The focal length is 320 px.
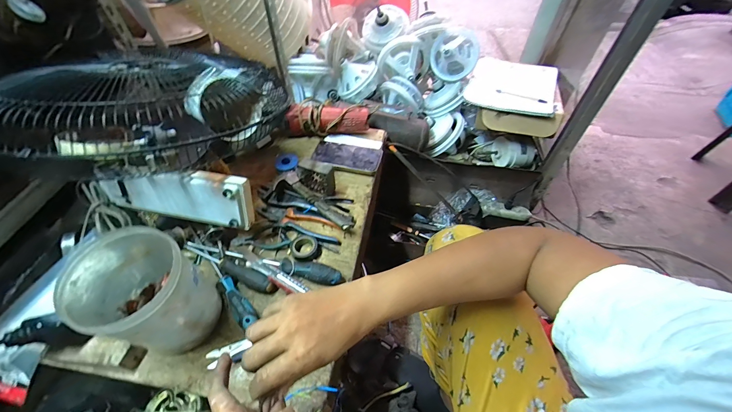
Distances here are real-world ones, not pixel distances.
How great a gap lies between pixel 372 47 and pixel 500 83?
0.416 m

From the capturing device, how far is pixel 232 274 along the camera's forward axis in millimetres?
567

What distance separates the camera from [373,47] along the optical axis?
3.218 feet

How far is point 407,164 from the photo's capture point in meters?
0.877

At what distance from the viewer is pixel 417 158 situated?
2.945ft

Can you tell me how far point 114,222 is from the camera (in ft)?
1.889

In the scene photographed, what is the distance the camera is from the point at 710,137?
126.9cm

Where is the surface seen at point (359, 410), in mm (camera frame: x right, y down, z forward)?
(-13, 444, 689)

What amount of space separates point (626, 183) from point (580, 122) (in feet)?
2.124

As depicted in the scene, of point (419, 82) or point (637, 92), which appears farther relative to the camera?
point (637, 92)

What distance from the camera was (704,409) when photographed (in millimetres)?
174

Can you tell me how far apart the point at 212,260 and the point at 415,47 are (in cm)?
80.7

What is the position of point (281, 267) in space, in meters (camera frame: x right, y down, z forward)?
(-0.151, 0.109, 0.567)

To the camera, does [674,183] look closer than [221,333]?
No

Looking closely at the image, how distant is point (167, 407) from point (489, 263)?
698 millimetres

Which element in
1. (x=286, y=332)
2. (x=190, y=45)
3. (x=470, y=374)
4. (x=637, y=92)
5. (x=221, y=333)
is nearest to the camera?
(x=286, y=332)

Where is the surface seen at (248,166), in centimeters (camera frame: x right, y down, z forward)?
(-28.4, -9.6, 76.7)

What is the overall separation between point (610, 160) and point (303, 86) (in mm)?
1210

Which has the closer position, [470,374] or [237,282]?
[470,374]

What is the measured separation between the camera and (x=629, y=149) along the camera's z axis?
1274mm

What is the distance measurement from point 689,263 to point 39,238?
1615mm

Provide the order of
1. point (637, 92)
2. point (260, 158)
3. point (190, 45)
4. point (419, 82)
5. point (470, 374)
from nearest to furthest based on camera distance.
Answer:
point (470, 374) < point (260, 158) < point (190, 45) < point (419, 82) < point (637, 92)

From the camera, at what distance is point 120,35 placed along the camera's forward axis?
2.434 ft
